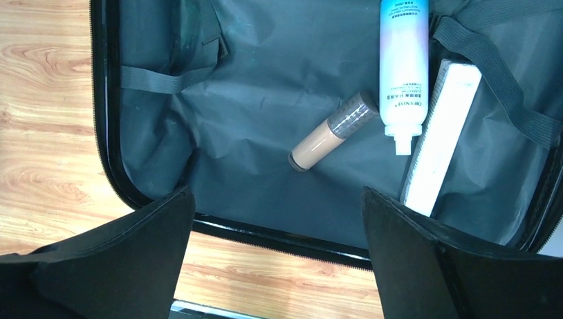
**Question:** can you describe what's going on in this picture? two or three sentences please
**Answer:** an open dark case with straps and a zippered edge is lying on a light wood surface. inside are a small beige bottle with a dark clear cap, a pale bottle with printed text and a long white box. two dark gripper fingers reach in from the bottom of the view.

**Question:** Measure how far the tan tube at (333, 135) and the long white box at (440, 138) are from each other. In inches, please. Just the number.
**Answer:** 4.0

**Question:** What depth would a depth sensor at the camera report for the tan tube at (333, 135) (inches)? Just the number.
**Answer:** 12.6

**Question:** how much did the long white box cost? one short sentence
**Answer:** i can't tell its price from the photo.

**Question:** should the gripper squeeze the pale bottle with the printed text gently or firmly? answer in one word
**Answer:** gently

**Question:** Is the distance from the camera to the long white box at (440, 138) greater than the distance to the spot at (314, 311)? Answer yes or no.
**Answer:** No.

